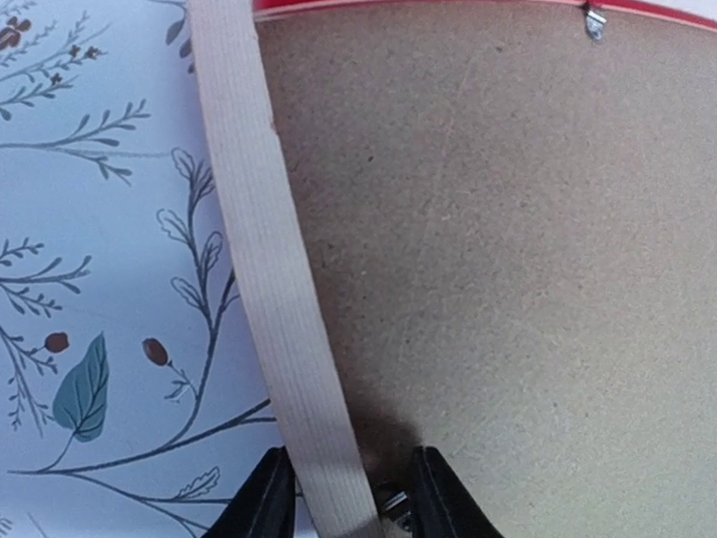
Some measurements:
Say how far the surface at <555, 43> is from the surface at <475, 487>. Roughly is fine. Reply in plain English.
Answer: The distance from the surface at <555, 43> to the surface at <475, 487> is 5 inches.
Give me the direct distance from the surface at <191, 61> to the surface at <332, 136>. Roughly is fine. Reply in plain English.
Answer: Measured point to point, the surface at <191, 61> and the surface at <332, 136> are 2 inches apart.
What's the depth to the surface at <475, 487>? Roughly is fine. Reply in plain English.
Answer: Looking through the camera, the surface at <475, 487> is about 4 inches away.
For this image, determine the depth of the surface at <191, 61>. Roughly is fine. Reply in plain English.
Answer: The image puts the surface at <191, 61> at a depth of 4 inches.
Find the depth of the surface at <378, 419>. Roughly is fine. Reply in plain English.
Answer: The z-distance from the camera to the surface at <378, 419> is 4 inches.
